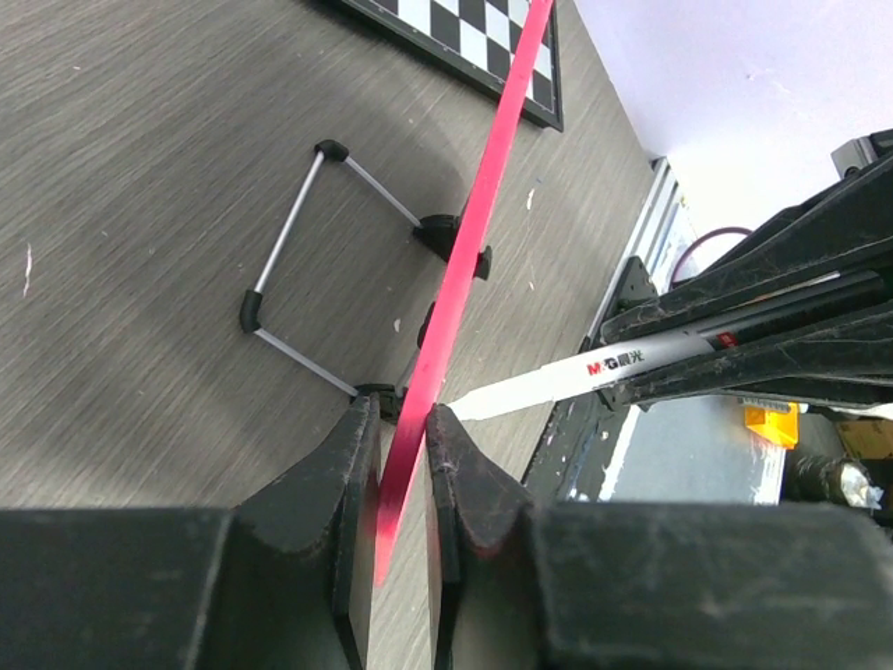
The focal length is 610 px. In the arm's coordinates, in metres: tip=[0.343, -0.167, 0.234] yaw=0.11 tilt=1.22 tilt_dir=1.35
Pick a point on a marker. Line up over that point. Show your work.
Marker: pixel (821, 300)
Going straight down, the gripper lands at: (115, 443)
Gap right in the image ≈ 0.072 m
Gap up in the image ≈ 0.026 m
Image right, in the arm's axes = (cos(yaw), sin(yaw)) = (cos(0.11), sin(0.11)) = (0.994, 0.110)
Image up, in the arm's axes = (-sin(yaw), cos(yaw)) = (-0.110, 0.994)
Move = gap right × image right + gap up × image up = 0.072 × (0.994, 0.110) + 0.026 × (-0.110, 0.994) = (0.069, 0.034) m
Goal = tip + move = (0.343, -0.167) + (0.069, 0.034) = (0.412, -0.133) m
Length of the move = √(0.069² + 0.034²) = 0.077 m
Already lined up (within 0.02 m)? 0.077 ≥ 0.02, so no
